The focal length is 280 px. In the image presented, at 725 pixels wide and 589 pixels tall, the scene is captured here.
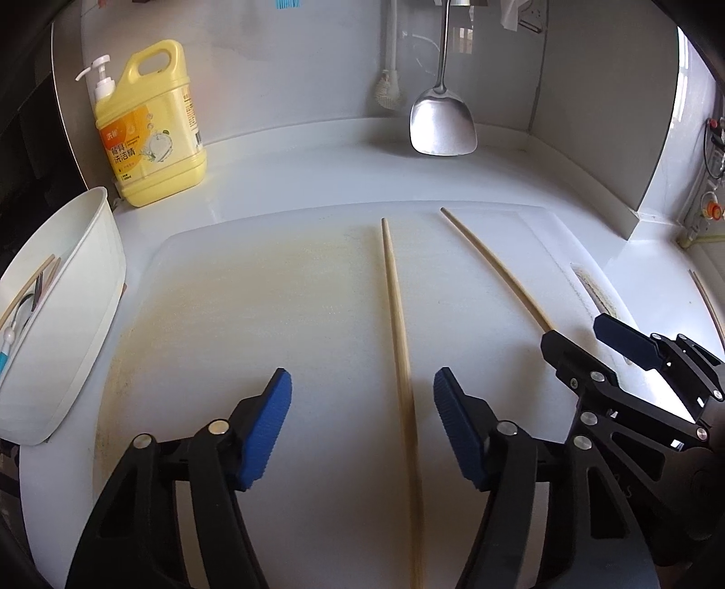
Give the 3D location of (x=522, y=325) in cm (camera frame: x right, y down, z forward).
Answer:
(9.4, 1.3, 14.4)

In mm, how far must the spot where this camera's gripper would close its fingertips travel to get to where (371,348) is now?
15

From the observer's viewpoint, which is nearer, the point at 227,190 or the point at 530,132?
the point at 227,190

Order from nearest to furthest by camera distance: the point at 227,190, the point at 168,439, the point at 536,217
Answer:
the point at 168,439, the point at 536,217, the point at 227,190

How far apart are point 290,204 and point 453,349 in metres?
0.195

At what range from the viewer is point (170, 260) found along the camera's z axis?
188mm

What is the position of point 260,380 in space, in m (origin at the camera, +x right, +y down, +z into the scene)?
(-0.050, 0.038, 0.126)

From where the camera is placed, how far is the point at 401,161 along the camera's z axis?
30.9 centimetres

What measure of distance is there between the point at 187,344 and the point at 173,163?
271 millimetres

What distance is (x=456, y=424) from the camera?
8.1 cm

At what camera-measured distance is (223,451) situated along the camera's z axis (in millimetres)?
64

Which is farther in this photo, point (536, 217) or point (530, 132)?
point (530, 132)

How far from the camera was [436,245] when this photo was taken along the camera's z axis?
0.611 ft

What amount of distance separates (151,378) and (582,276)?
1.030 ft

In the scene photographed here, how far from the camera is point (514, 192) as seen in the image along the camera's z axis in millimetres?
273

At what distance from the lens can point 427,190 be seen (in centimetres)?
26.0

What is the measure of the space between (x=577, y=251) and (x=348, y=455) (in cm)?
24.7

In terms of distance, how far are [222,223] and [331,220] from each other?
3.93 inches

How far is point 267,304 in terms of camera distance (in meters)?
0.155

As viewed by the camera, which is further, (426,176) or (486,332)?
(426,176)

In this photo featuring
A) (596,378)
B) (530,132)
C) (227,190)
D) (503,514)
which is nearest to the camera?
(503,514)

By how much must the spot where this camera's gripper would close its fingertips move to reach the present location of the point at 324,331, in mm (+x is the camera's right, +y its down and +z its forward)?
(-20, -20, 13)

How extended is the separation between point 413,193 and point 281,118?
0.779 ft

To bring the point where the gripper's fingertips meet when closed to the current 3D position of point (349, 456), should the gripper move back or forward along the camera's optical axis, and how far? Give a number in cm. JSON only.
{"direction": "back", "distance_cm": 2.7}

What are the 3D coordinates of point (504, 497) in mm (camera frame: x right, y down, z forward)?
(32, 44, 46)

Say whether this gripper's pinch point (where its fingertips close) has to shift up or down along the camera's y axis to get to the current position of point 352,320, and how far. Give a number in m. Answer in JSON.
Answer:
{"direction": "up", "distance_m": 0.026}

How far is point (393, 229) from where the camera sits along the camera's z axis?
0.197 metres
